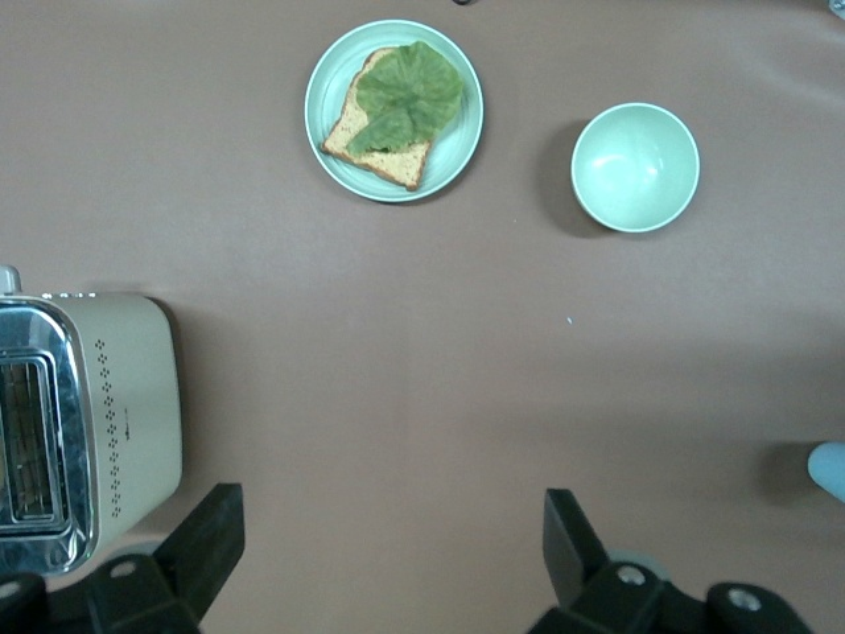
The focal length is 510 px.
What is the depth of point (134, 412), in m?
0.510
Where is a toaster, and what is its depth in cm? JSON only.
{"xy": [79, 423], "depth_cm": 44.3}
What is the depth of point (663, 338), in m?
0.603
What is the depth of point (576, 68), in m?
0.585
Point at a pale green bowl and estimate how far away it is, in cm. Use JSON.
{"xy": [634, 168], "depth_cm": 57.9}
